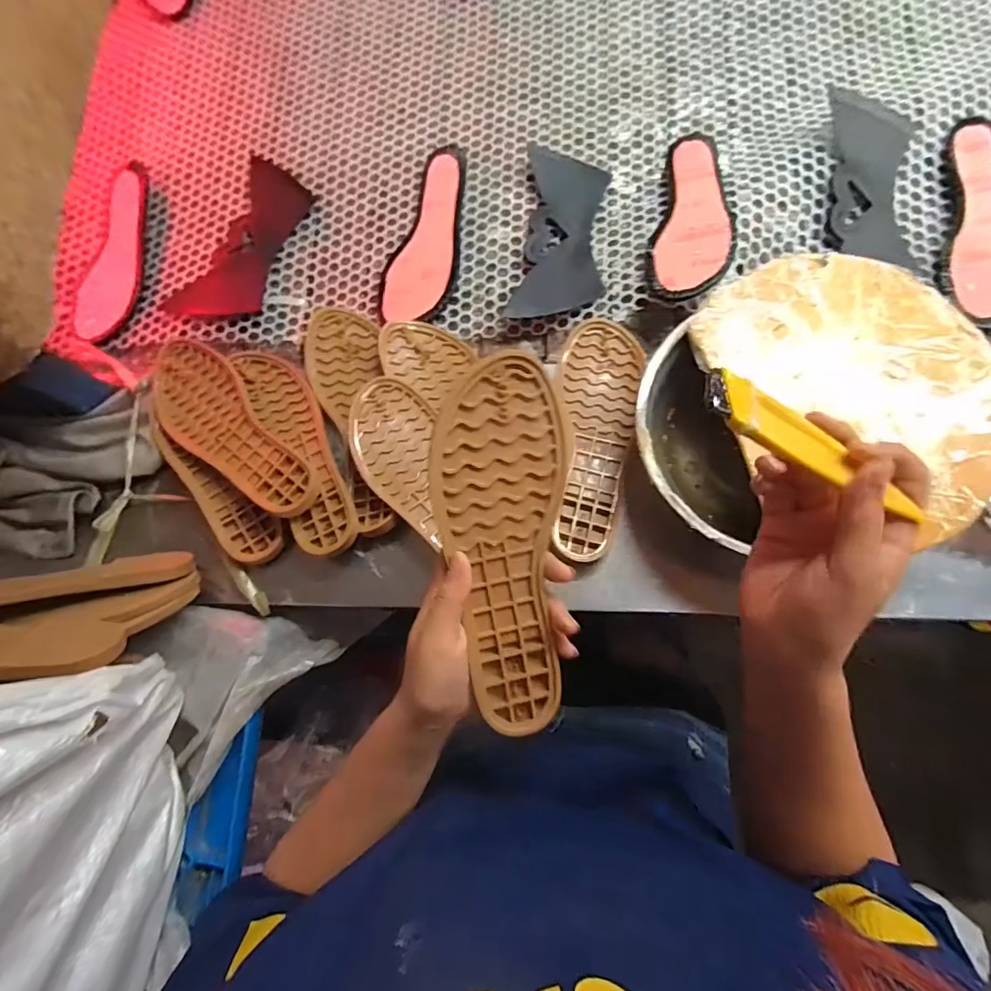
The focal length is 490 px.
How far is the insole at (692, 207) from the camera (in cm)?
49.1
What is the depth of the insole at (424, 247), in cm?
54.1
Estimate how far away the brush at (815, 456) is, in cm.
25.5
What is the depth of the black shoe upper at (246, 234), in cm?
55.6
